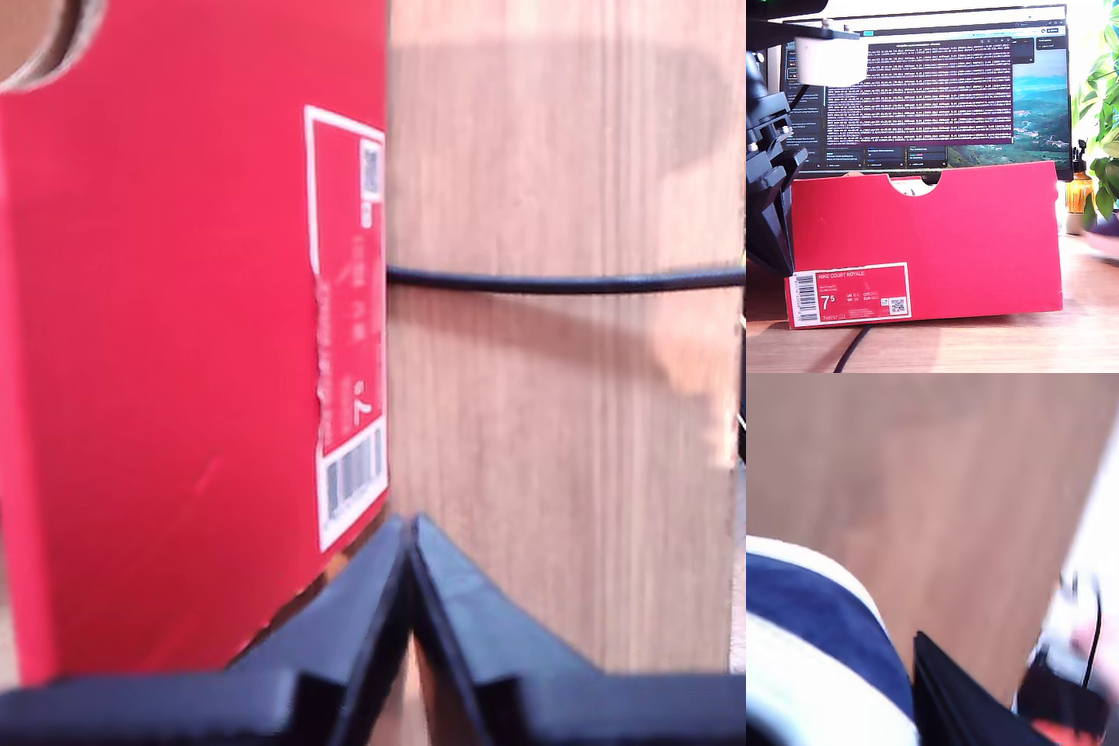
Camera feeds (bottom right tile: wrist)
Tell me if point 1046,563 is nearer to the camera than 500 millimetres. Yes
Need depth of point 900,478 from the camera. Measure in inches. 7.7 inches
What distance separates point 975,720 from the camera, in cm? 9.1 centimetres
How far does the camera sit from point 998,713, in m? 0.094 metres
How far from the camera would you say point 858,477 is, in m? 0.189 metres
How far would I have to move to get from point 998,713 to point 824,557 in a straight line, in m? 0.110 metres
